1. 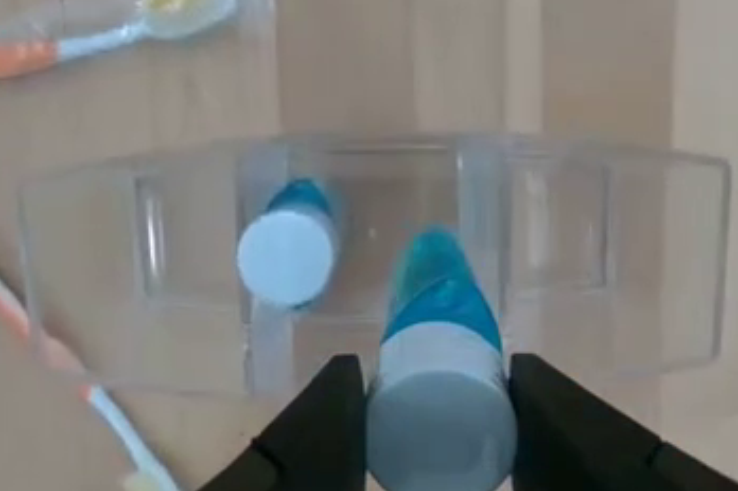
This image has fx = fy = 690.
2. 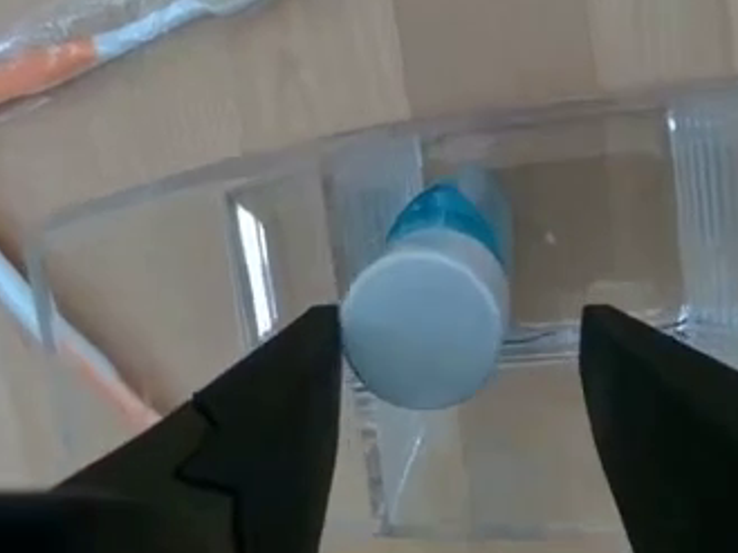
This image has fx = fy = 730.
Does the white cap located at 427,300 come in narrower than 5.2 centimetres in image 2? yep
